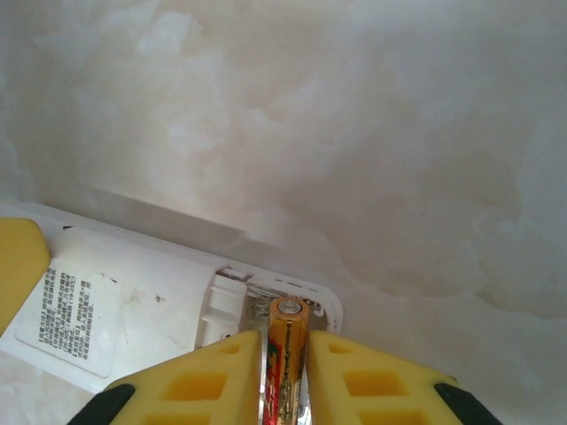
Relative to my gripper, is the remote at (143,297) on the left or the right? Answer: Left
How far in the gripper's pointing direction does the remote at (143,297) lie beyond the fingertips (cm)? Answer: About 1.2 cm
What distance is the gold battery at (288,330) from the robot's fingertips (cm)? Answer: About 1.1 cm
